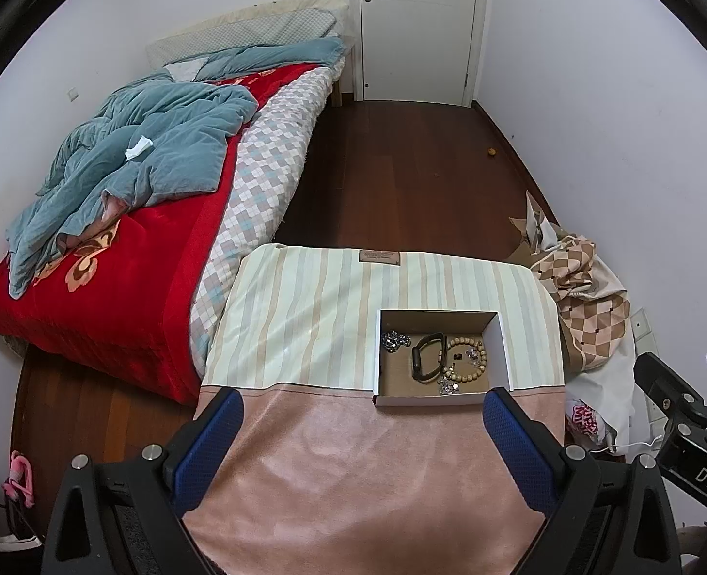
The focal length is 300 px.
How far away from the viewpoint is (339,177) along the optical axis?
4.598ft

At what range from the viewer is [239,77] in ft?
4.187

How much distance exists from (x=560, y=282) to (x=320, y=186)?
1.104 meters

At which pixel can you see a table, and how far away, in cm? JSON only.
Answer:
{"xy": [340, 459], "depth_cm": 35.2}

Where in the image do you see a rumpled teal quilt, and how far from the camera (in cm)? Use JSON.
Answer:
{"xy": [136, 149], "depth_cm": 61.6}

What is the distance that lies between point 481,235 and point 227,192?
3.276 feet

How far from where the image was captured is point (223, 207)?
0.592 meters

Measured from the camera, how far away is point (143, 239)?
0.529 metres

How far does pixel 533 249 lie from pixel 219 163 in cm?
96.7

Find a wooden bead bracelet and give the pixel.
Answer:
(468,359)

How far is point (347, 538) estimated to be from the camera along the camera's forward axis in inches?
11.28

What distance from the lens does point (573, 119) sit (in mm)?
828

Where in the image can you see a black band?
(425,359)

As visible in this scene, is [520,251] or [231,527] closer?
[231,527]

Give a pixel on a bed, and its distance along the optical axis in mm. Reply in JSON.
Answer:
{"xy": [117, 226], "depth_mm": 578}

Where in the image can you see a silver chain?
[392,340]

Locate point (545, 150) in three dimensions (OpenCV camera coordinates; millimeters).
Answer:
(922, -684, 1113)

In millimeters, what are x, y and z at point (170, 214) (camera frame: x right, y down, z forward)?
(-414, -170, 569)

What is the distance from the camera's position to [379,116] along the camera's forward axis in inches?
71.32

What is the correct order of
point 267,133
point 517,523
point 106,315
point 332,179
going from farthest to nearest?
point 332,179
point 267,133
point 106,315
point 517,523

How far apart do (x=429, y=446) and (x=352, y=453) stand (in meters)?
0.106

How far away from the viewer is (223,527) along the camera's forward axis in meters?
0.288

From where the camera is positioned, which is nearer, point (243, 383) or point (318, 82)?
point (243, 383)
